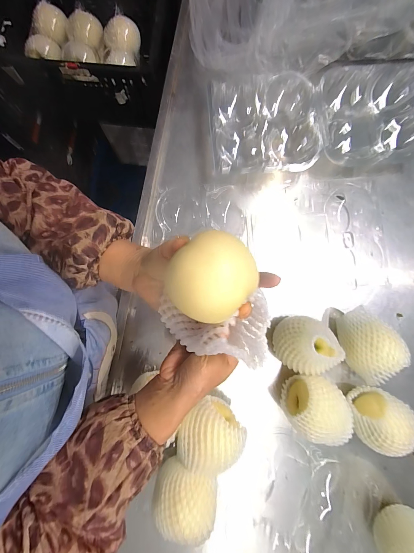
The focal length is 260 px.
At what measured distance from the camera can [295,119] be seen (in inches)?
19.51

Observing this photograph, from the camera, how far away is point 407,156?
1.633ft

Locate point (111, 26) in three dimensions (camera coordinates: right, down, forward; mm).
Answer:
(-250, -650, 564)

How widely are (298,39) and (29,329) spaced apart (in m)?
0.624

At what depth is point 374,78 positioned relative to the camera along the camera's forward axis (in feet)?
1.572

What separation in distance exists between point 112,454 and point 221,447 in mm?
181

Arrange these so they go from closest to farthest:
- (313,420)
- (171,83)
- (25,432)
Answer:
(25,432) < (313,420) < (171,83)

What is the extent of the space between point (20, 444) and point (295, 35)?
686 mm

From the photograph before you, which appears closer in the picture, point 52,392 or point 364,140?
point 52,392

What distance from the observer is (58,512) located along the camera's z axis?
0.241 metres

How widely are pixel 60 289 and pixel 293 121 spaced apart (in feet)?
1.711

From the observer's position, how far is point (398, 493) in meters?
0.491

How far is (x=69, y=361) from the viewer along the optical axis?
26.7cm

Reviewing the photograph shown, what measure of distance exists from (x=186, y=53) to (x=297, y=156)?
0.345 metres

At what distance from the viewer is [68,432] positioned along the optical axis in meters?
0.243

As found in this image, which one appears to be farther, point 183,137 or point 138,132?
point 138,132

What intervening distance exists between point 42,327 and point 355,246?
529 millimetres

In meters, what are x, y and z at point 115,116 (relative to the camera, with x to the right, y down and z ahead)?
(-0.291, -0.502, 0.712)

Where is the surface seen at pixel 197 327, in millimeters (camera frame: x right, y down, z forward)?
(-12, 44, 248)

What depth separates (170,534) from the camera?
0.378 m

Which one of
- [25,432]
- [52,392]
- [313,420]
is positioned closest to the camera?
[25,432]

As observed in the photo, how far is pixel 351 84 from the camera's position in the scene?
1.573 feet
